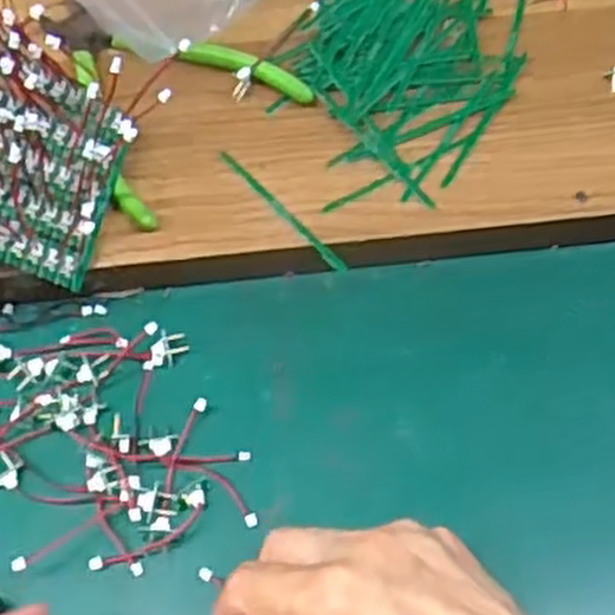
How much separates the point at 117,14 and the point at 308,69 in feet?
0.344

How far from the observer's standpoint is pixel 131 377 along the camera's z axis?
408 millimetres

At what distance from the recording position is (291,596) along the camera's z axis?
304 mm

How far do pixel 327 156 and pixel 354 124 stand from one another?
0.067 ft

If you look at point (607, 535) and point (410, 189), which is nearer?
point (607, 535)

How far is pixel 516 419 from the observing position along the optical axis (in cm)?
39.5

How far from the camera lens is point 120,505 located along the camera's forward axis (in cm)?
38.1

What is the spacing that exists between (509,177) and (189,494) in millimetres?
200

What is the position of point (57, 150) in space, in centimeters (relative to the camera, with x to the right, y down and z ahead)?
(-10.7, -6.7, 39.5)

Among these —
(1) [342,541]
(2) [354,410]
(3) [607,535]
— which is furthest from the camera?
(2) [354,410]

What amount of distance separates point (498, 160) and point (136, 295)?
181 mm

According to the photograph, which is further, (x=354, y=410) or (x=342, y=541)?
(x=354, y=410)

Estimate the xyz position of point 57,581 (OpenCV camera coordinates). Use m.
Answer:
(-0.101, 0.111, 0.376)

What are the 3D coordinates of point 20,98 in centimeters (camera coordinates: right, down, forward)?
(-11.9, -8.7, 38.4)

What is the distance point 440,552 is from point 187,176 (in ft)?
0.687

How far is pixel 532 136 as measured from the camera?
423mm

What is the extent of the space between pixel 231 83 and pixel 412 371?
0.165 m

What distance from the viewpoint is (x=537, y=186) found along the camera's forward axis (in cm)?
41.2

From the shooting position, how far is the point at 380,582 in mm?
299

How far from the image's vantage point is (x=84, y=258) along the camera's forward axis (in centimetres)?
40.3

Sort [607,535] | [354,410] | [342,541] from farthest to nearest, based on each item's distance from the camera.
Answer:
[354,410]
[607,535]
[342,541]

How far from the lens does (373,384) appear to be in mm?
408
